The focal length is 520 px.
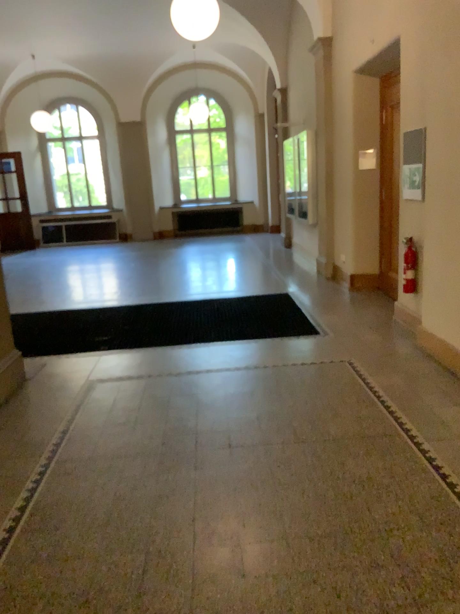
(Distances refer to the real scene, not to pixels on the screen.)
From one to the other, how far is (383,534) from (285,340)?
2.67 m

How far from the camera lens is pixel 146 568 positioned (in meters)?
2.08

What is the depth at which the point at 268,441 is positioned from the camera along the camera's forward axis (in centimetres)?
301

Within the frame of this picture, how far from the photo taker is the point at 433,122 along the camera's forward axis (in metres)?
3.77

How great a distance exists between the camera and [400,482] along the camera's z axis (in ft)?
8.35

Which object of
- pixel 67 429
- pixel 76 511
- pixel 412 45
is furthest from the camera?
pixel 412 45

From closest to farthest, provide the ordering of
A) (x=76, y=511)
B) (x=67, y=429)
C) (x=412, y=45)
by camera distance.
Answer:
1. (x=76, y=511)
2. (x=67, y=429)
3. (x=412, y=45)

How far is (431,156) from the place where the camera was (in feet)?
12.7

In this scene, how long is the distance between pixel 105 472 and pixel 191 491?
0.53m

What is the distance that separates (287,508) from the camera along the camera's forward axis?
7.84 ft

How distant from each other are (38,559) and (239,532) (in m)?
0.85

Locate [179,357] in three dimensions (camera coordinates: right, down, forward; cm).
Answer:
(-43, 50, 454)

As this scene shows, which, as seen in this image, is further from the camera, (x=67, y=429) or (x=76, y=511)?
(x=67, y=429)

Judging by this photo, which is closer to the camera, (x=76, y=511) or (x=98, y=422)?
(x=76, y=511)

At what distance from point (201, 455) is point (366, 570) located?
1.15 meters

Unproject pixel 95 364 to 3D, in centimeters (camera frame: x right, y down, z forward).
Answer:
(-115, 56, 447)

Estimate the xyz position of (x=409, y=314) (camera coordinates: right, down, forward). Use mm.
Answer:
(1596, 123, 4555)

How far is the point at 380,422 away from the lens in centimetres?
315

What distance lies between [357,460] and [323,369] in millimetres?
1328

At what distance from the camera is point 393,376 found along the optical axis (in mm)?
3818

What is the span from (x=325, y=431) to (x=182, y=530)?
3.74 feet

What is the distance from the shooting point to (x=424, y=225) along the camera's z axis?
413 centimetres
